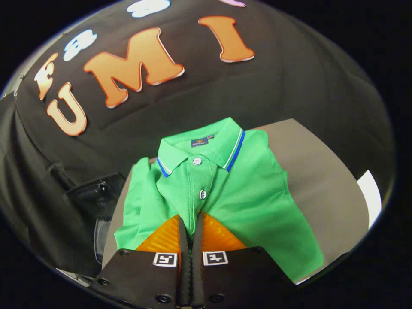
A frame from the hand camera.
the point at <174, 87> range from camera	523 mm
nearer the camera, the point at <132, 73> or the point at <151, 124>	The point at <132, 73>
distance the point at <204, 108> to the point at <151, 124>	266 mm
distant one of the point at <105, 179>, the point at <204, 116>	The point at <204, 116>
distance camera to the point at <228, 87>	557 mm
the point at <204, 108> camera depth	605 mm
